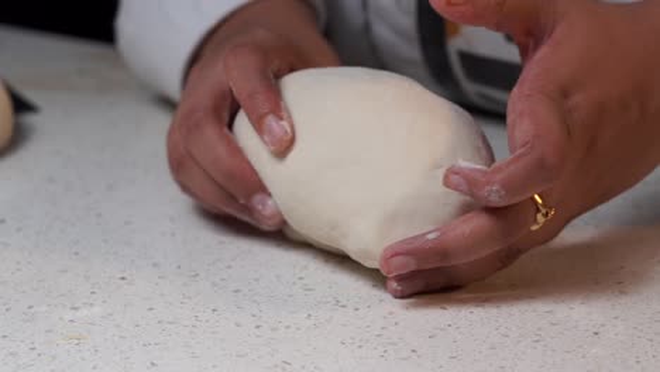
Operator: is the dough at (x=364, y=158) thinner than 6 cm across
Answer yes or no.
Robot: No
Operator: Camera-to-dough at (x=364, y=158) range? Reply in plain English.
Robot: Roughly 74.3 cm from the viewpoint.
